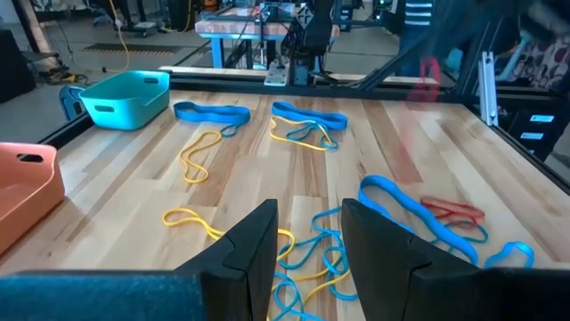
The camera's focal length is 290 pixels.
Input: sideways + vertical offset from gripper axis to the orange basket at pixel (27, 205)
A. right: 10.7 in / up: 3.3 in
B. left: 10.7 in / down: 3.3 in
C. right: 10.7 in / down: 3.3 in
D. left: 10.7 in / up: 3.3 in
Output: B. left: 10.7 in / down: 3.3 in
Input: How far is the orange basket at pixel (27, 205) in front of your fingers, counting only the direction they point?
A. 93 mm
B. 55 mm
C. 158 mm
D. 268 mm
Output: C. 158 mm
